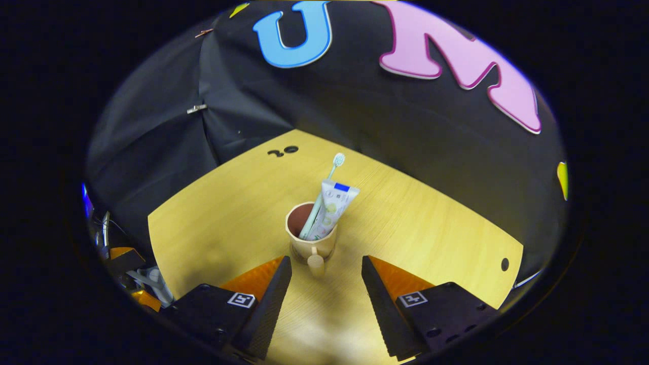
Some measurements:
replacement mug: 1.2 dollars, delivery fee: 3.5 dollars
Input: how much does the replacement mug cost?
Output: 1.2 dollars
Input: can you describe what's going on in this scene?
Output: a two-fingered gripper is facing a light wooden table with a mug on it, and the mug holds a toothbrush and a tube. behind the table is dark fabric with big colorful letters on it.
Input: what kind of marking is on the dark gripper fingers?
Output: each one has a small white square with a black symbol on it.
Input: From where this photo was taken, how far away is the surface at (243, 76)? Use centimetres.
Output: Looks like 49.8 cm.
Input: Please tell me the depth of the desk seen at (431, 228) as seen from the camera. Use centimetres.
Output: The camera is 32.3 cm from the desk seen at (431, 228).
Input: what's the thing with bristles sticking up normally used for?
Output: brushing teeth
